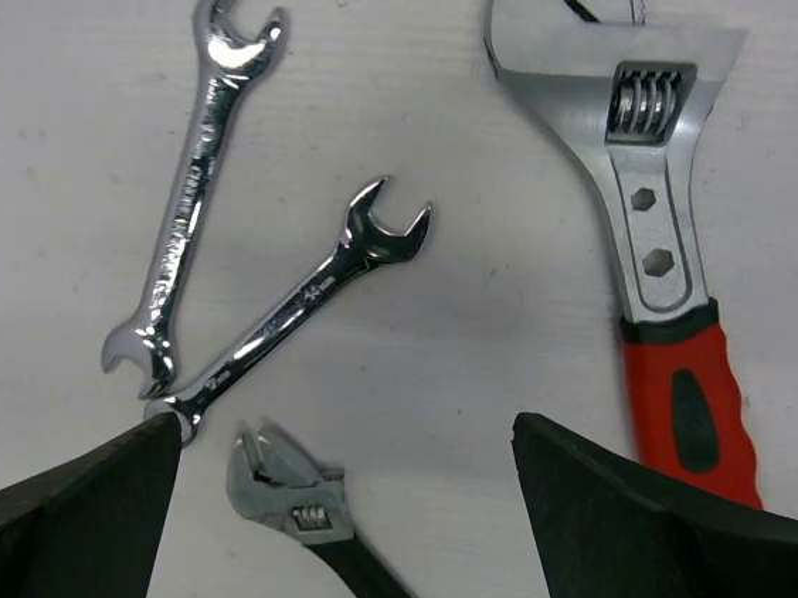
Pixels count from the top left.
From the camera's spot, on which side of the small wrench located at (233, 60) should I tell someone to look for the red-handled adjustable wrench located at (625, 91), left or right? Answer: right
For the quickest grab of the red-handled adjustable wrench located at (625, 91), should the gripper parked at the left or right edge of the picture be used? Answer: right
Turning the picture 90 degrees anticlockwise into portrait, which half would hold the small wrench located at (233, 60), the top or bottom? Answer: bottom
